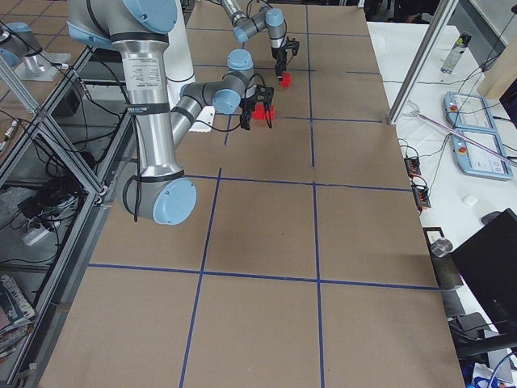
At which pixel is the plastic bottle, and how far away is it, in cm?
(462, 43), 172.4 cm
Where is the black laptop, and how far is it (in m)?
(486, 259), 0.857 m
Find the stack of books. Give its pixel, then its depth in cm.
(17, 315), 153.2 cm
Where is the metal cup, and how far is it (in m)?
(439, 246), 1.086 m
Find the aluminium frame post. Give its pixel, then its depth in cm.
(442, 18), 103.0 cm
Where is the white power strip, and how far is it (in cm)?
(35, 235), 187.2 cm
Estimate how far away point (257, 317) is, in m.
0.940
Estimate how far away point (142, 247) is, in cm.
107.6
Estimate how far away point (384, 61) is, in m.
1.937
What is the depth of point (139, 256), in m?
1.058
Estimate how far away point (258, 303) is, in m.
0.963
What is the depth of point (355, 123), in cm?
144.9
